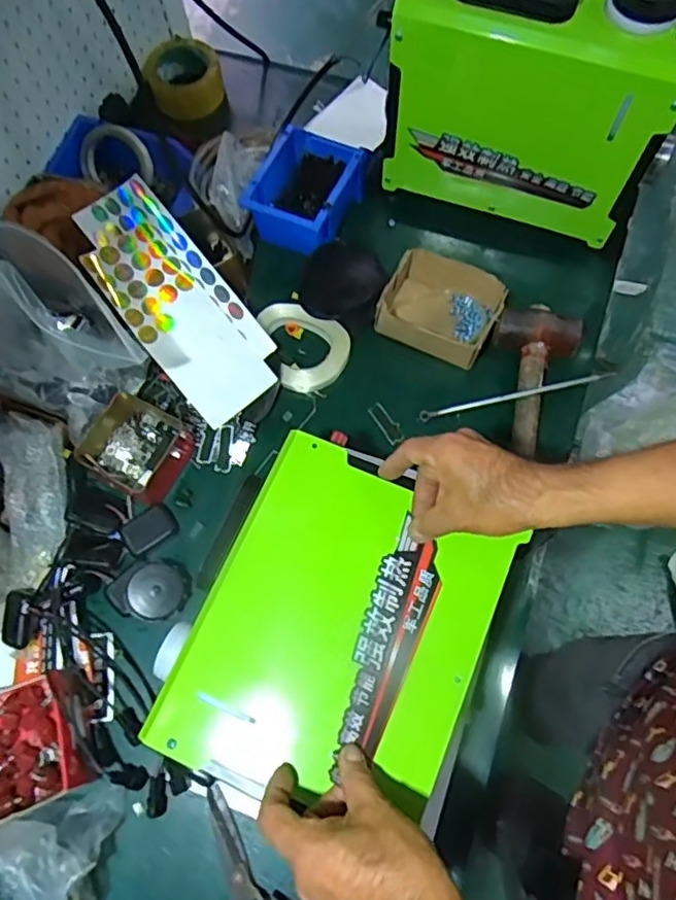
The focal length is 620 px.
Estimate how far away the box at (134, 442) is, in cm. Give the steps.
Opposite edges: (93, 422), (179, 475)
Actual size ≈ 11.8 cm
Size in the image = √((179 - 93)² + (475 - 422)²) = 101 px
Distance from the camera = focal length · actual size / size in the image = 620 · 11.8 / 101 = 72.4 cm
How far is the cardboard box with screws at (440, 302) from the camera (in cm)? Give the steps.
Opposite edges: (387, 283), (492, 328)
Actual size ≈ 14.1 cm
Size in the image = √((492 - 387)² + (328 - 283)²) = 114 px
Distance from the camera = focal length · actual size / size in the image = 620 · 14.1 / 114 = 76.7 cm
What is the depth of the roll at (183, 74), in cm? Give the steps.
Opposite edges: (183, 37), (183, 122)
Actual size ≈ 12.8 cm
Size in the image = 122 - 37 = 85 px
Distance from the camera = focal length · actual size / size in the image = 620 · 12.8 / 85 = 93.4 cm
